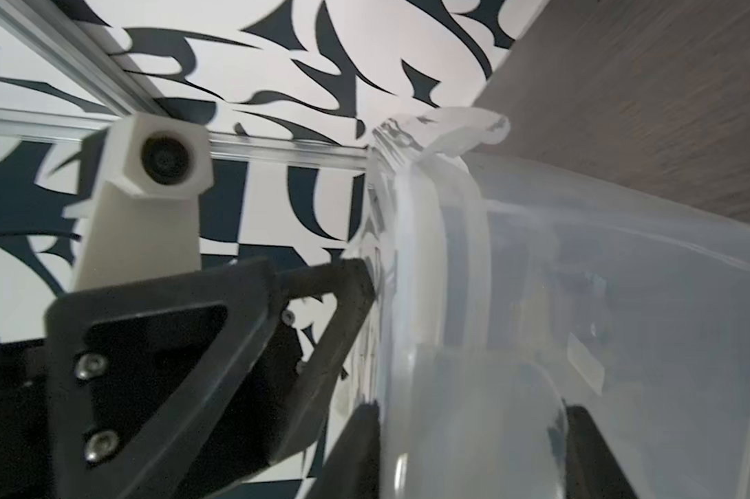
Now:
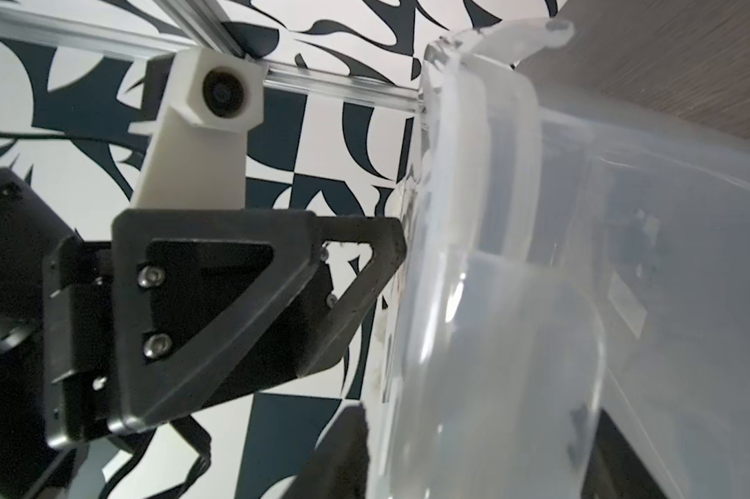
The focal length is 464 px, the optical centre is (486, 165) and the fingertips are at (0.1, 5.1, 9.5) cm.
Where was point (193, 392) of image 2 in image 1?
[148, 494]
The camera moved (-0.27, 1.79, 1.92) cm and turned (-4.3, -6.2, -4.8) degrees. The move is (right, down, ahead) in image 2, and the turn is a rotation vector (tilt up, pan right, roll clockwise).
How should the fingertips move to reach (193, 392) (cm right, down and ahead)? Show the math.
In image 1: (148, 494)
Lens distortion: small, but non-square pixels can throw off triangulation
Depth ≈ 14.0 cm
Right of the camera ≈ -8.8 cm
Down from the camera ≈ 6.4 cm
From the fingertips = (right, down, depth) - fingertips = (-8.8, 6.4, 14.0) - (0.1, 5.1, 9.5) = (-8.9, 1.3, 4.5) cm
Between the fingers? no
